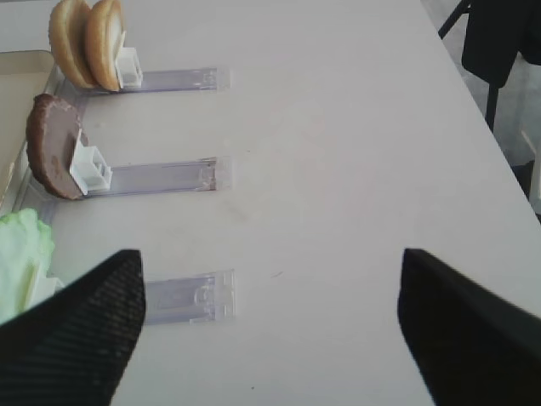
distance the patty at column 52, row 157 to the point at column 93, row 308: 25 centimeters.
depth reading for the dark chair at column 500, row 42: 100 centimeters.
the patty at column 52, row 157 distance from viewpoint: 30 centimeters.
